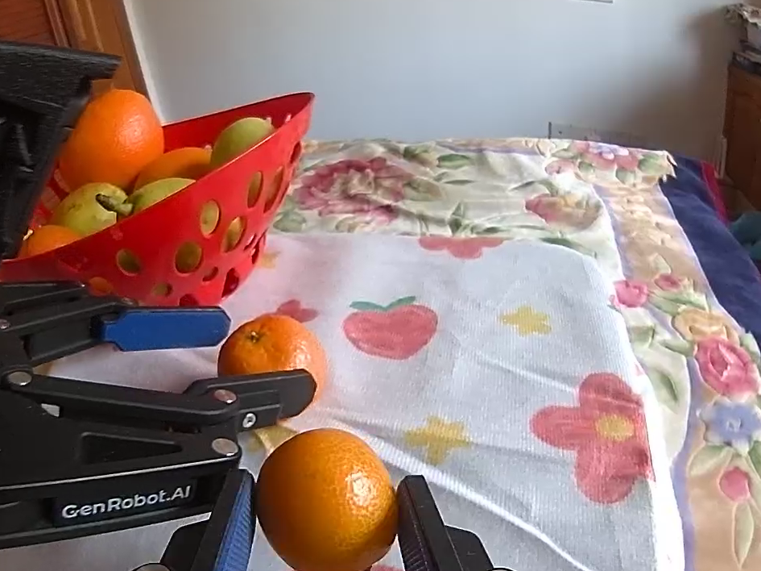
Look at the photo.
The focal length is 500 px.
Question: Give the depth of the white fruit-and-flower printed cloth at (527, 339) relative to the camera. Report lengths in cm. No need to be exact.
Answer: approximately 23 centimeters

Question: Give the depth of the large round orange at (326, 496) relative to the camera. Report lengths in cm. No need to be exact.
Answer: approximately 10 centimeters

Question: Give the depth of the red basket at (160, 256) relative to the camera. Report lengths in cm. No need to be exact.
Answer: approximately 21 centimeters

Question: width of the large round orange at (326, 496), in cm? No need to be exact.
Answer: approximately 3 centimeters

